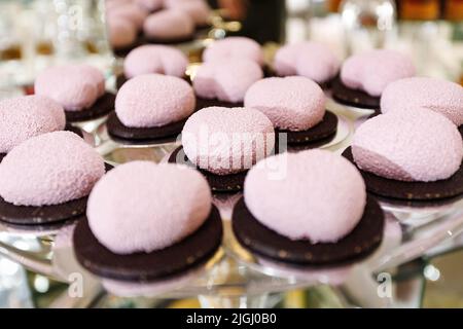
Operator: Would you mind estimating how wide the pink marshmallow dome at (147, 206) is? [cm] Return JSON.
Robot: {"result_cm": 5.7}
Operator: length the dark chocolate biscuit at (306, 248) please
[cm] Return JSON.
Robot: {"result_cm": 6.8}
